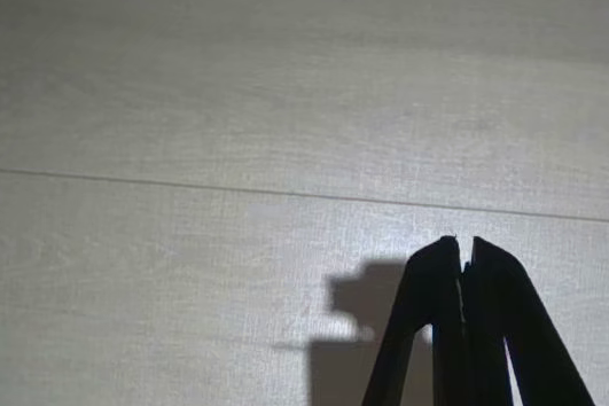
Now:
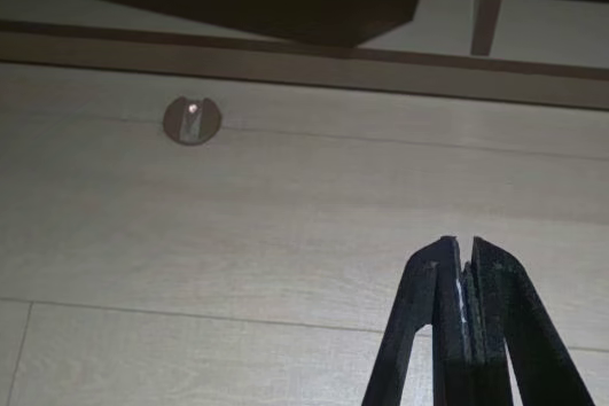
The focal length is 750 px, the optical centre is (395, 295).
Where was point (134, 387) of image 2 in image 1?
[105, 268]
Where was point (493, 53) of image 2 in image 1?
out of view
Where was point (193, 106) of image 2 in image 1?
out of view
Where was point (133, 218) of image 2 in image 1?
[86, 63]
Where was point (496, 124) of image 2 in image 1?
out of view
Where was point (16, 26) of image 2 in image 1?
out of view
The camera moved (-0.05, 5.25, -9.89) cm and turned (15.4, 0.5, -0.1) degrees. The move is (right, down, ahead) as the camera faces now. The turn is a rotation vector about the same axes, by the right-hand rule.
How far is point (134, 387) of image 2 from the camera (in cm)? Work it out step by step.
Same point in image 1: (105, 268)
Lens distortion: small
With the camera's turn undone = (105, 268) rotated by (-15.4, -0.5, 0.1) degrees = (89, 473)
Parallax in y = 473 - 387 = 86 px
Pixels from centre = 473 - 295 = 178 px
Depth = (focal length · move down - pixels from centre · move ahead) / parallax = (750 · 5.25 - 178 · (-9.89)) / 86 = (3937.5 - (-1760.42)) / 86 = 5697.92 / 86 = 66.3 cm
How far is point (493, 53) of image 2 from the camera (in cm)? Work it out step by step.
Same point in image 1: out of view, so can't triangulate
Estimated depth ≈ 69.8 cm
